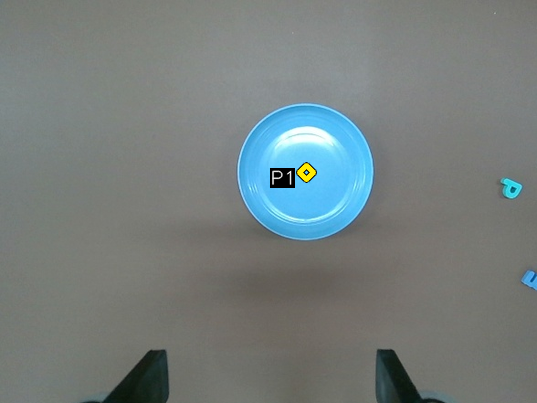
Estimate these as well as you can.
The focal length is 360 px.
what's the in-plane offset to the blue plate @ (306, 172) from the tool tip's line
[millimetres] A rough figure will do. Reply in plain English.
About 27 millimeters right and 106 millimeters up.

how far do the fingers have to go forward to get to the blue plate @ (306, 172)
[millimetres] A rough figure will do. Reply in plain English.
That'd be 378 millimeters.

